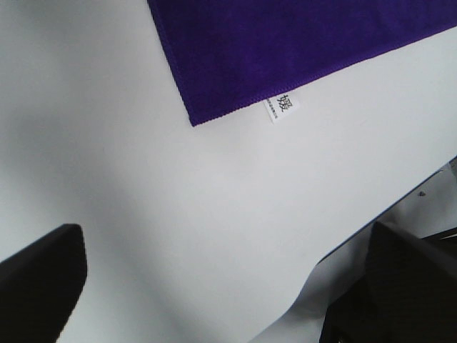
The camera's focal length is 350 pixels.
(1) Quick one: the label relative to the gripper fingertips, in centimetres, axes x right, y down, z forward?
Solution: (4.2, -6.9, 14.1)
